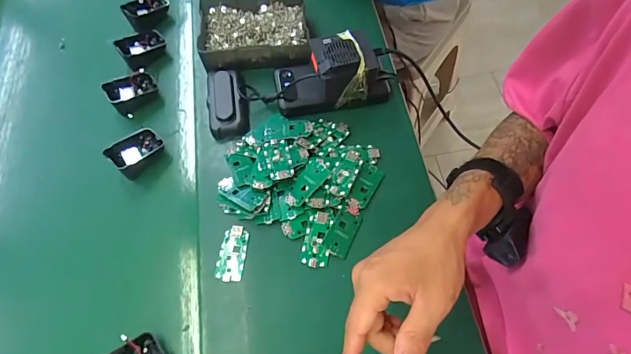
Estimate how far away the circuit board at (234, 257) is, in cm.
46.3
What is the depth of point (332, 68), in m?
0.490
